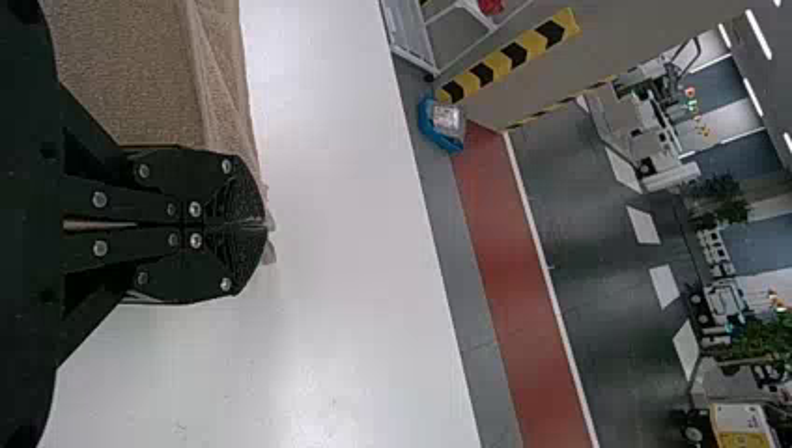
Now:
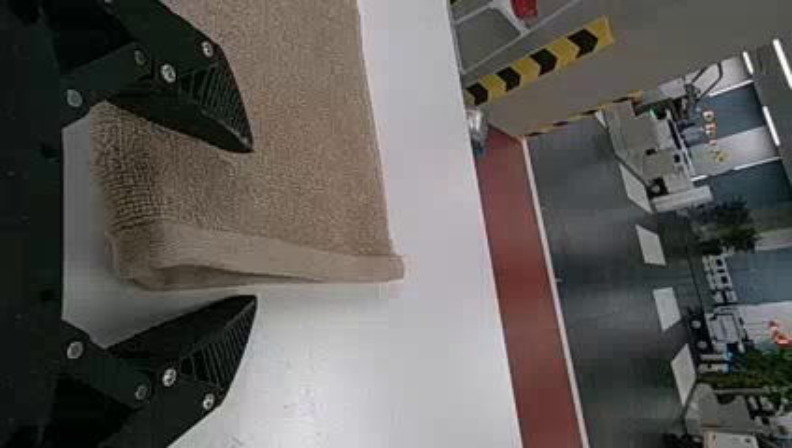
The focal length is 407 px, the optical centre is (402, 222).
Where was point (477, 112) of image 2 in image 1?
[454, 110]
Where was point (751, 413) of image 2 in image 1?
[759, 382]
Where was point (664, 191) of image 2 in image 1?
[652, 170]
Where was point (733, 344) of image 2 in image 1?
[733, 316]
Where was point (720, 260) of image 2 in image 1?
[715, 234]
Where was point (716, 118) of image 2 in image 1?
[697, 94]
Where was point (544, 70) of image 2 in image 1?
[515, 63]
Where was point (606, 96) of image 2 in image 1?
[579, 83]
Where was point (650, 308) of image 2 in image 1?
[648, 288]
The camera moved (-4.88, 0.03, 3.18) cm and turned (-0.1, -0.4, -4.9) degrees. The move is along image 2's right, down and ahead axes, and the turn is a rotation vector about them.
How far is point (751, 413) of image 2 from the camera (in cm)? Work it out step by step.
Same point in image 1: (759, 382)
Lens distortion: small
Corrected for the turn = (759, 382) rotated by (0.1, 0.4, 4.9) degrees = (749, 412)
Parallax in x = 749 - 751 = -2 px, too small to triangulate
Estimated depth ≈ 663.6 cm
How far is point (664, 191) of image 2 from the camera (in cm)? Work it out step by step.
Same point in image 1: (652, 170)
Lens distortion: small
Corrected for the turn = (652, 170) rotated by (0.1, 0.4, 4.9) degrees = (660, 191)
Parallax in x = 660 - 664 = -4 px, too small to triangulate
Estimated depth ≈ 782.5 cm
